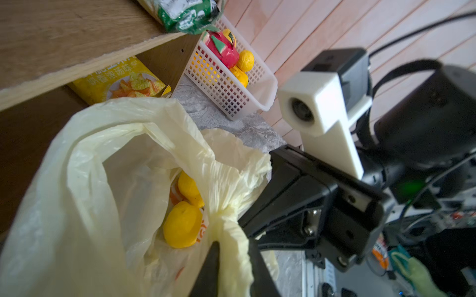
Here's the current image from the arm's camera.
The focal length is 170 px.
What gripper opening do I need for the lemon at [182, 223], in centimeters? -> 5
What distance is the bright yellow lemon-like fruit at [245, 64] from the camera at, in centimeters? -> 51
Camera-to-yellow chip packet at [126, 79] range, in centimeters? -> 27
